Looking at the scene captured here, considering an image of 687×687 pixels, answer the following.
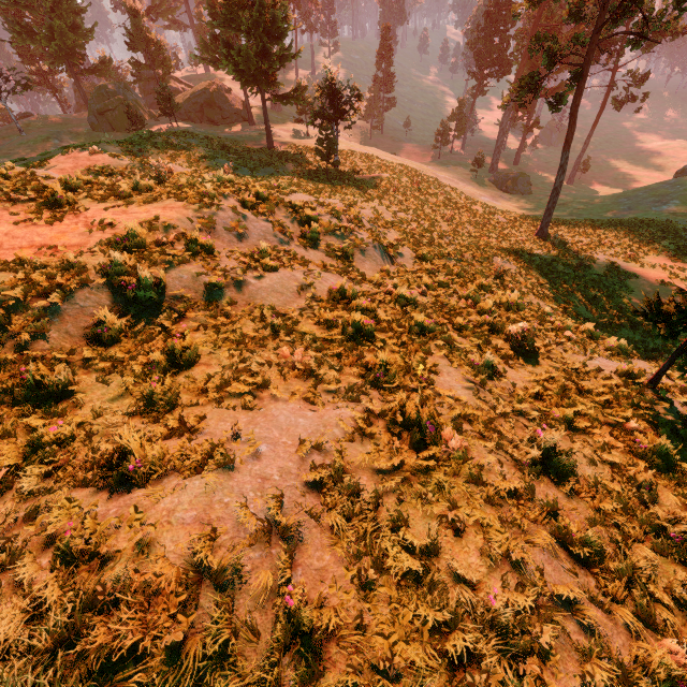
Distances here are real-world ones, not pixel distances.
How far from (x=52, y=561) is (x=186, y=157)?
23087mm

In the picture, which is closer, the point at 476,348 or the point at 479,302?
the point at 476,348

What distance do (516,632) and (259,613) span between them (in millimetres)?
1908

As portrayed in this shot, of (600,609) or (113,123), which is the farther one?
(113,123)

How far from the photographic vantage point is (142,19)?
140 ft

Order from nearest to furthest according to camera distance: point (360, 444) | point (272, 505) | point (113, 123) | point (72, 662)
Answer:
point (72, 662), point (272, 505), point (360, 444), point (113, 123)

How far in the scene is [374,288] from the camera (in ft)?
30.0

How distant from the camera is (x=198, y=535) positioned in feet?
8.71

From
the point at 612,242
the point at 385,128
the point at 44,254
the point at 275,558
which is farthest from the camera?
the point at 385,128

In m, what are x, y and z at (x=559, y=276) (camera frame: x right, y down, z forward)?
(10.98, -3.41, 17.44)

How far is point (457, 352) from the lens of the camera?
6.80 metres

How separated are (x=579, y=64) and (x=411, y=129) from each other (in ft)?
191

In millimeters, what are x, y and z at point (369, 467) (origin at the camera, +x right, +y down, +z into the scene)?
(301, 1417, 3926)

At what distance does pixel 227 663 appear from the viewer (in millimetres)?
2127

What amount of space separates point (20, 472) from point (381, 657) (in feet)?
12.0

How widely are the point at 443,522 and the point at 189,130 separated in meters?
40.1

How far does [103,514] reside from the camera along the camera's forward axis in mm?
2887

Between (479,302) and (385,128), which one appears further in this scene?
(385,128)

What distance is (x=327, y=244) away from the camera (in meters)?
11.1

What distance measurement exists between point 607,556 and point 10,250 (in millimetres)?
10987

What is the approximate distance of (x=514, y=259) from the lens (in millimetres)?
18188

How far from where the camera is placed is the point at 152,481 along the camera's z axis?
3.22 m

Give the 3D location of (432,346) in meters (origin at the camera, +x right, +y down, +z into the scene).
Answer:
(1.80, 0.05, 6.96)
